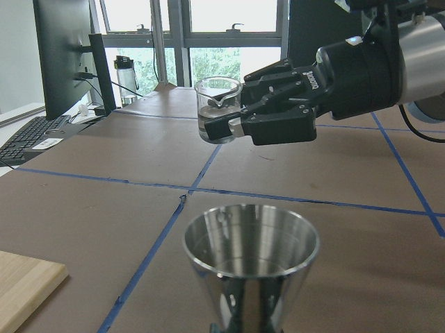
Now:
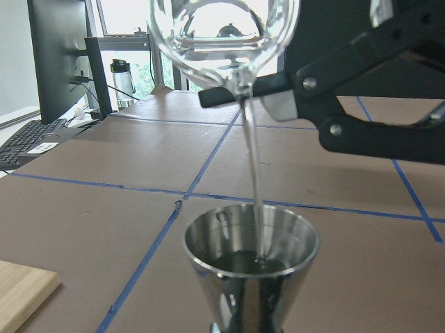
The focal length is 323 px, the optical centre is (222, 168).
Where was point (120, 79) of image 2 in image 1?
[124, 75]
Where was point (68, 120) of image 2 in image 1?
[72, 116]
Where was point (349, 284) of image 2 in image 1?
[352, 276]
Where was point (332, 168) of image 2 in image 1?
[335, 163]
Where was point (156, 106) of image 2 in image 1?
[159, 102]
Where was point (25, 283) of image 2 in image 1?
[33, 274]
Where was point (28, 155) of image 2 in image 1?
[34, 150]
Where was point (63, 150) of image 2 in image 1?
[68, 146]
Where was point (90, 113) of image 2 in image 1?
[94, 109]
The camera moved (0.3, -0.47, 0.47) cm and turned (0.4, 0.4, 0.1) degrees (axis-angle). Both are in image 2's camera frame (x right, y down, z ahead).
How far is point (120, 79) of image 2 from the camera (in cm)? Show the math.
In image 1: (124, 75)
Lens distortion: small
Corrected for the turn = (124, 75) rotated by (-0.4, -0.4, -0.1) degrees = (122, 77)
Parallax in x = 122 − 120 = 2 px, too small to triangulate
Depth ≈ 127.1 cm
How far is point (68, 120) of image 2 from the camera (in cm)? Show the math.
In image 1: (72, 116)
Lens distortion: small
Corrected for the turn = (72, 116) rotated by (-0.4, -0.4, -0.1) degrees = (69, 118)
Parallax in y = 118 − 120 = -2 px, too small to triangulate
Depth ≈ 128.0 cm
